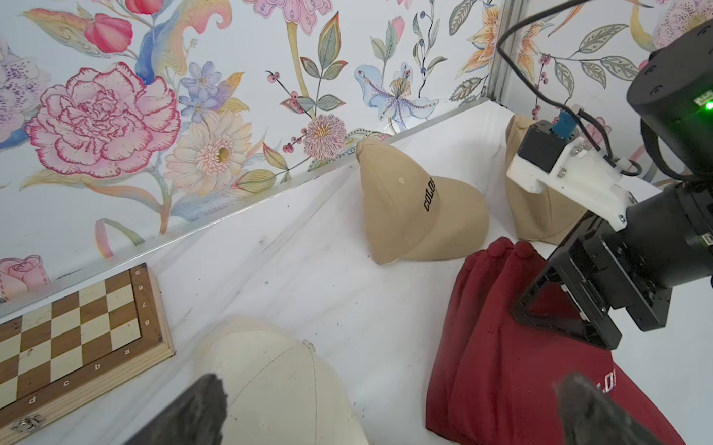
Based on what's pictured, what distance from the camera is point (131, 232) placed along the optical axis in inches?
20.95

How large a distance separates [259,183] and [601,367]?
0.528 m

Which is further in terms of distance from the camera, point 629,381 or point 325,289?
point 325,289

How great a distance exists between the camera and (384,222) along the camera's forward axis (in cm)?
43.9

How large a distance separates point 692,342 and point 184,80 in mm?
697

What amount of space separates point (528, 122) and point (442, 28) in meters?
0.295

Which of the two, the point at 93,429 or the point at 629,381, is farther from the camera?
the point at 93,429

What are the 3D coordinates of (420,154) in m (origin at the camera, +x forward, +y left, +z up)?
(0.641, -0.125, 0.123)

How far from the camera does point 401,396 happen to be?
362 mm

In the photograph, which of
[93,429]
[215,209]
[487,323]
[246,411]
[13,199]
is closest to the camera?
[246,411]

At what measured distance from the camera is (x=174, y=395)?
382 mm

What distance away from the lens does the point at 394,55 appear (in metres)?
0.629

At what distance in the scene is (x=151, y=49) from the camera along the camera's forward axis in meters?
0.426

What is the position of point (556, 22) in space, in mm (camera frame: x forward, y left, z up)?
(648, -418, 391)

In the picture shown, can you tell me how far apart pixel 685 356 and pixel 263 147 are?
0.626 meters

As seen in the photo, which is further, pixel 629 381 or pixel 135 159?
pixel 135 159

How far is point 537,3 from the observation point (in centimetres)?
66.4

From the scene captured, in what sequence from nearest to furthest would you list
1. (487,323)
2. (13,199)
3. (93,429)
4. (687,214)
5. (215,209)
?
(687,214) < (487,323) < (93,429) < (13,199) < (215,209)

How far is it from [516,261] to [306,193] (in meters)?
0.369

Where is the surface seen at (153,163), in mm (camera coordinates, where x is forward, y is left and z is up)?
(498, 274, 77)

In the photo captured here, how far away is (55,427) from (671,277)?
53.5 centimetres

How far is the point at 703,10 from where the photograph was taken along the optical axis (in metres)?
0.456

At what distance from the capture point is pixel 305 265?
479 millimetres
